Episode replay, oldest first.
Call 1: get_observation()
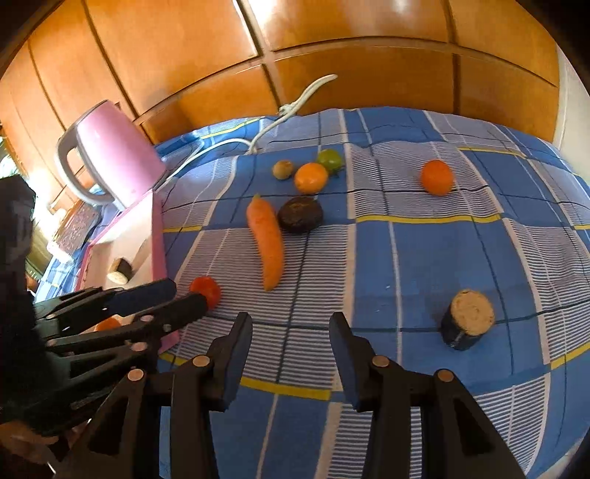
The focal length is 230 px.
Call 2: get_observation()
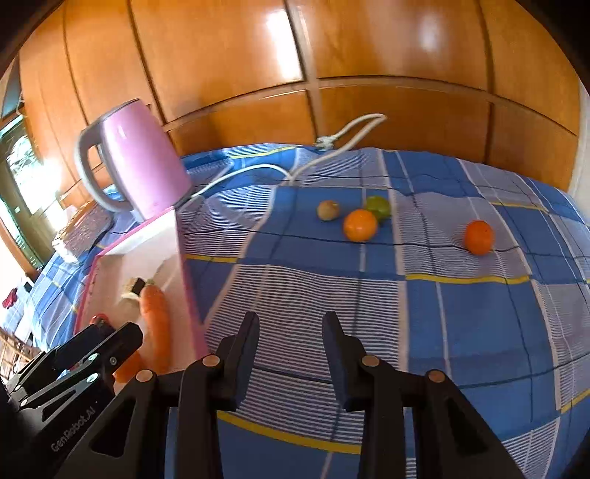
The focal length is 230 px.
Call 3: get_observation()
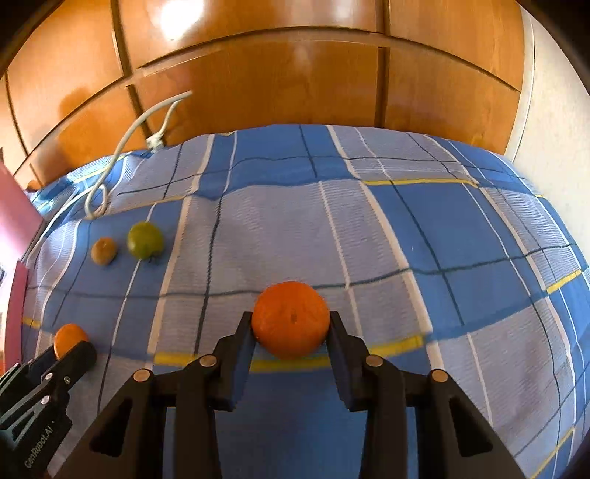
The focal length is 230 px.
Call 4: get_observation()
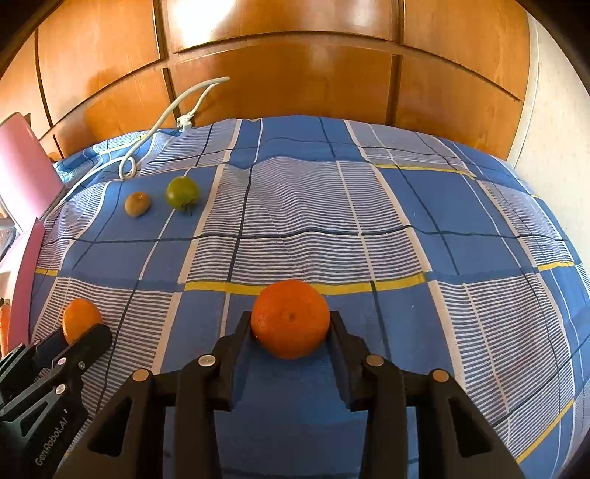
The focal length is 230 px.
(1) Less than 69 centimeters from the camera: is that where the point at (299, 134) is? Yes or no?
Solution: yes
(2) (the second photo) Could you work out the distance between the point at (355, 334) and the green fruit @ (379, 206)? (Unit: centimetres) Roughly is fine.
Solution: ~15 centimeters
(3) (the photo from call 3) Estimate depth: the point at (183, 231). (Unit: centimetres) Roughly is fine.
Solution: ~18 centimeters
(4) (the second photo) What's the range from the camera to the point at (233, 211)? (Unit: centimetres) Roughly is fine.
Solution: ~33 centimeters
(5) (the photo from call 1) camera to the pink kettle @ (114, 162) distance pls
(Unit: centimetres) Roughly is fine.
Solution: ~30 centimeters
